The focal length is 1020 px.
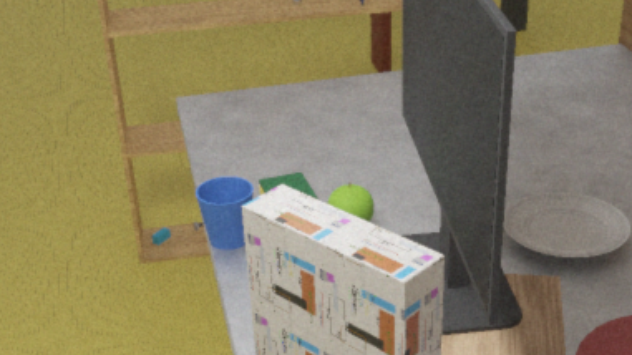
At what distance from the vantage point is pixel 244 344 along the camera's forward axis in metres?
1.213

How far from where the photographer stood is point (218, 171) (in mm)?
1601

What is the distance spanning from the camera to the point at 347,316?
34.04 inches

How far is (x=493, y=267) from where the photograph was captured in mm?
989

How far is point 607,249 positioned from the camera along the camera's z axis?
133.1 cm

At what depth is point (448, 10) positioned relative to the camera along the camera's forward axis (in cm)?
109.7

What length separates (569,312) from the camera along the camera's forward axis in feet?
4.073

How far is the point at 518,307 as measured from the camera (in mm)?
1234

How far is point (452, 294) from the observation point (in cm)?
126.4
